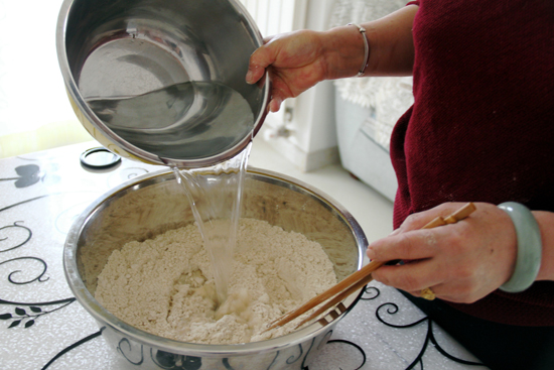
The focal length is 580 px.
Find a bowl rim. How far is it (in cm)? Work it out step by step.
Position in the image: (187, 346)
Endpoints: (66, 279), (363, 288)
Size in the image = sqrt((363 - 66)**2 + (288 - 279)**2) = 297 px
Actual size ~ 26.5 cm
Distance from the camera = focal length * actual size / size in the image = 580 * 26.5 / 297 = 51.8 cm
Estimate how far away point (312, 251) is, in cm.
75.6
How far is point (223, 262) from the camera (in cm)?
72.2
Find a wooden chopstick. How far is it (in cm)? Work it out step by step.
Position in the image: (357, 277)
Endpoints: (264, 332), (473, 205)
Size in the image = sqrt((473 - 264)**2 + (332 - 205)**2) = 245 px
Actual size ~ 22.5 cm
Distance from the camera = focal length * actual size / size in the image = 580 * 22.5 / 245 = 53.3 cm
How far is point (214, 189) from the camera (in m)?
0.737
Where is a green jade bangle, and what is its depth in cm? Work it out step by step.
Position in the image: (524, 247)
Endpoints: (522, 205), (524, 289)
Size in the image = sqrt((524 - 522)**2 + (289 - 205)**2) = 84 px
Actual size ~ 7.0 cm
Distance from the camera = focal length * actual size / size in the image = 580 * 7.0 / 84 = 48.3 cm
